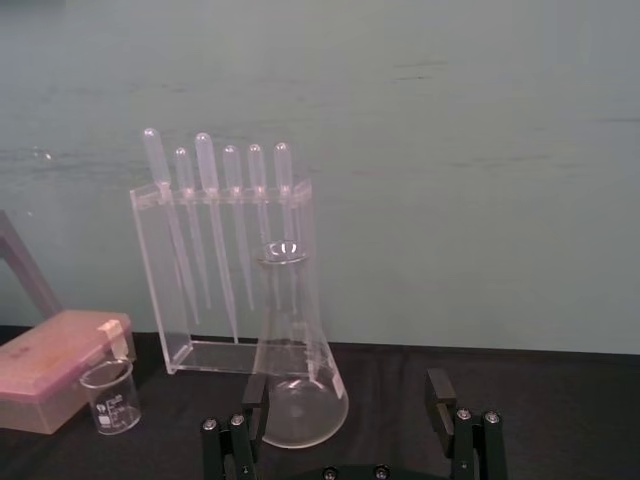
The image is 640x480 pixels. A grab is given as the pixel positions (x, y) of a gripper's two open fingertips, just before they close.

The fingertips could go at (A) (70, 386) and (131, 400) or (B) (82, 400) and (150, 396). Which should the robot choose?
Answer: B

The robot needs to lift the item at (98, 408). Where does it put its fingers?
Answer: [[76, 416], [151, 384]]

